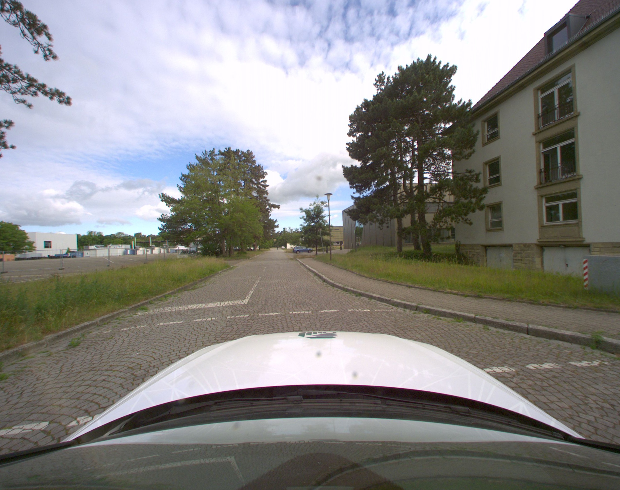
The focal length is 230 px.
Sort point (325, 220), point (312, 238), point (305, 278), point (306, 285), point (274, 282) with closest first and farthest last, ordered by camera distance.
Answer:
point (306, 285)
point (274, 282)
point (305, 278)
point (312, 238)
point (325, 220)

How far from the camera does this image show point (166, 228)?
3496cm

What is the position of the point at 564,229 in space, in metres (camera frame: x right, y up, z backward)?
(15.00, 0.85, -13.93)

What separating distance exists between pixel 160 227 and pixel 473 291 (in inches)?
1649

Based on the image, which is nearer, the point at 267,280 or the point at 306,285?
the point at 306,285

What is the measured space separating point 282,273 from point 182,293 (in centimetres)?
561

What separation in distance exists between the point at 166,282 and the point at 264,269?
22.6 feet

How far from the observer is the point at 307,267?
17.2 meters

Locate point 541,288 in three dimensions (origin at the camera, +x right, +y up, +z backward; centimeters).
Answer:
(563, -109, -574)

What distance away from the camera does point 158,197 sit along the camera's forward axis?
38.1 m

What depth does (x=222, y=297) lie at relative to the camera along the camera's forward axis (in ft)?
24.3

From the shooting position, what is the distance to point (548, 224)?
578 inches

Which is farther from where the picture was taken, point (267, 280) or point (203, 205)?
point (203, 205)

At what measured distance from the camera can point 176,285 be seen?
9710 mm

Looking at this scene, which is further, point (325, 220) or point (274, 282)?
point (325, 220)

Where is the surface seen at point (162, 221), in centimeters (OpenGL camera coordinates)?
(-2298, 333, -3504)

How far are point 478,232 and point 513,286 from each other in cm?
1663

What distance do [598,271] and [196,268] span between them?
1574cm

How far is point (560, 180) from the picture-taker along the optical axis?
45.8 ft

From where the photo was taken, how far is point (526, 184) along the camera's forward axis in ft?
52.3

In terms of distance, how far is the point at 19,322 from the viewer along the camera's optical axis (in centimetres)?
426

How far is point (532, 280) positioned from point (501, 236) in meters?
14.6

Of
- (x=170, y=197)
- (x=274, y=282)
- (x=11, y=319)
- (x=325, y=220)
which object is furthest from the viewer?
(x=170, y=197)
